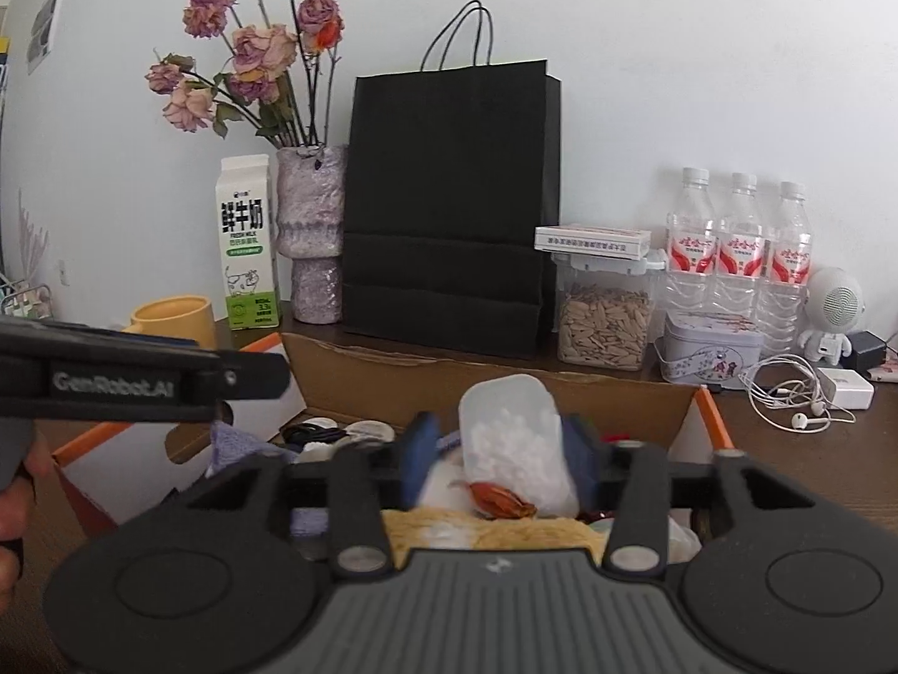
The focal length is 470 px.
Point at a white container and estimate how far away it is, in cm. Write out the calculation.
Location: (605, 314)
Endpoints: (559, 313), (652, 309)
Size in pixels = √((652 - 559)² + (313 - 309)²) = 93 px
Real size ≈ 9.8 cm
Distance = focal length · real size / size in pixels = 470 · 9.8 / 93 = 49.5 cm
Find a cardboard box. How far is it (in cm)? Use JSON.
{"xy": [397, 387], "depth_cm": 33.9}
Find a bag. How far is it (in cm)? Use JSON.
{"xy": [453, 167], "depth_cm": 49.8}
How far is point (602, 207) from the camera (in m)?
0.569
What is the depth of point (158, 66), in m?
0.481
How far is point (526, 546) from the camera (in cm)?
14.2
